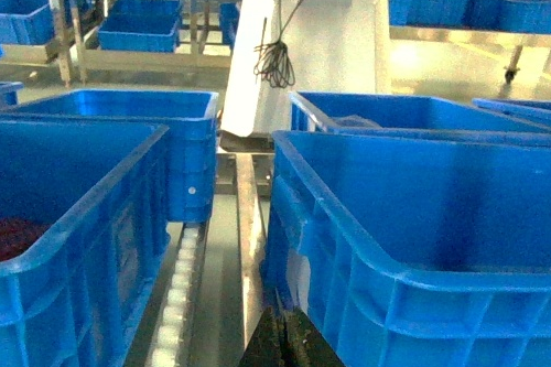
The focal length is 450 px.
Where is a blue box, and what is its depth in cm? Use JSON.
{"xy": [401, 116], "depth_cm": 105.4}
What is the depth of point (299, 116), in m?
0.853
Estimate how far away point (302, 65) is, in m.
1.297
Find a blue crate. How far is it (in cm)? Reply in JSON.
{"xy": [190, 181], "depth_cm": 67.5}
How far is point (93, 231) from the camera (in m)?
0.306
